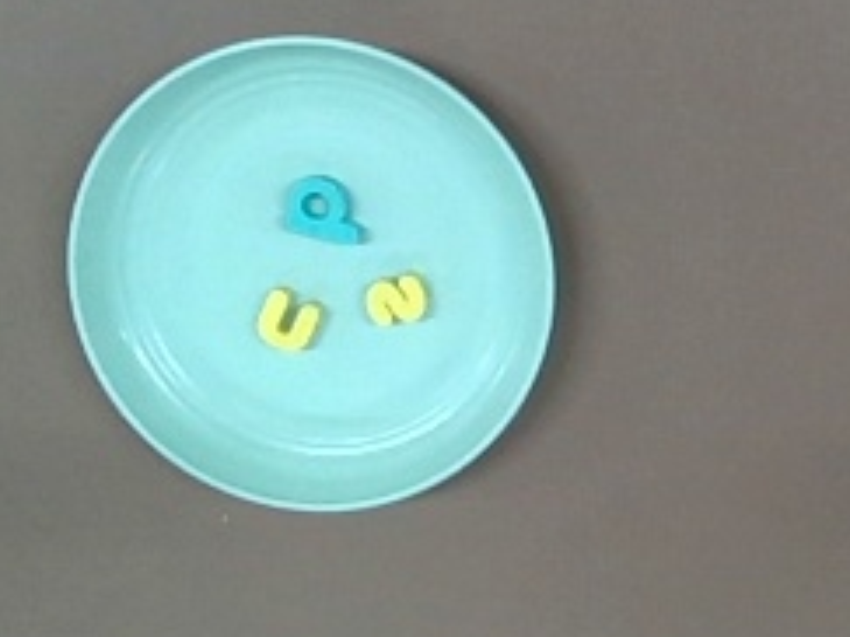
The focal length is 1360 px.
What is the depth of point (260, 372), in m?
0.579
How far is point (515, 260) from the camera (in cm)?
56.1
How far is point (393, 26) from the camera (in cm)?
55.2
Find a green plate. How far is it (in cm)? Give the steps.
Position in the image: (166, 376)
Endpoints: (68, 274), (554, 274)
Apparent size = 554 - 68 = 486 px
Physical size ≈ 19.9 cm
Depth = focal length * physical size / apparent size = 1360 * 19.9 / 486 = 55.7 cm
